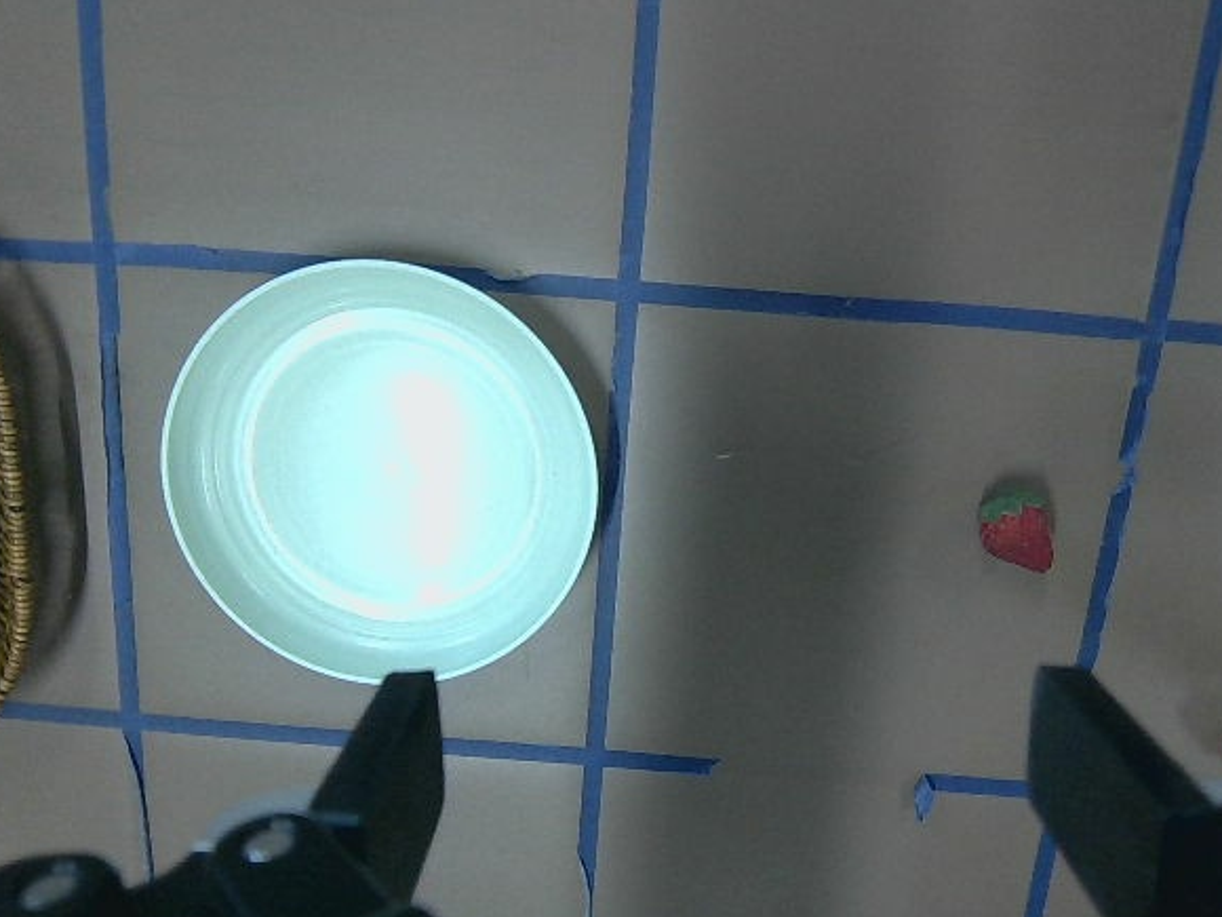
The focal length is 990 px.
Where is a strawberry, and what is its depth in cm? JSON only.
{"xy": [1016, 525], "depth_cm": 43.7}
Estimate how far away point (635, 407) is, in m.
0.456
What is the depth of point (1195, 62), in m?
0.415
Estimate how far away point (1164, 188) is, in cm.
42.8
